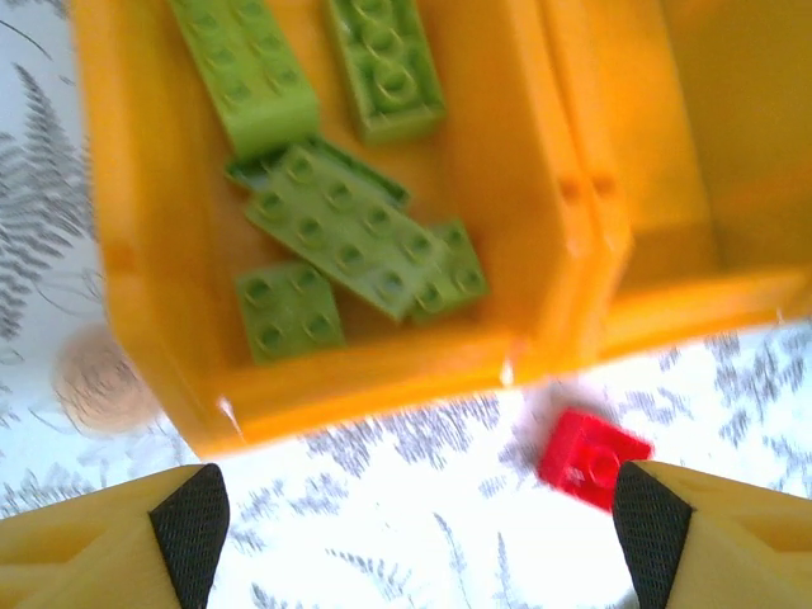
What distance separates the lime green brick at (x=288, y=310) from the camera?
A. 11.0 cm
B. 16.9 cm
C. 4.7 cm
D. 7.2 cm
B. 16.9 cm
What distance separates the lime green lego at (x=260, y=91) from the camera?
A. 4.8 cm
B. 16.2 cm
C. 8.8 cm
B. 16.2 cm
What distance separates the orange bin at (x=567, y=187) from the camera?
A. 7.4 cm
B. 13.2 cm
B. 13.2 cm
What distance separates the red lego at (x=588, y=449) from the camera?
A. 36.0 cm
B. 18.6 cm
B. 18.6 cm
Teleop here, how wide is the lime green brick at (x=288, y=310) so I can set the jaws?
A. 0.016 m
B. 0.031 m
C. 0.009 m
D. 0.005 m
B. 0.031 m
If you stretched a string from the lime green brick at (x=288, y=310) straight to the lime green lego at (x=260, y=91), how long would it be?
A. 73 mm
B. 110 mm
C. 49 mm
A. 73 mm
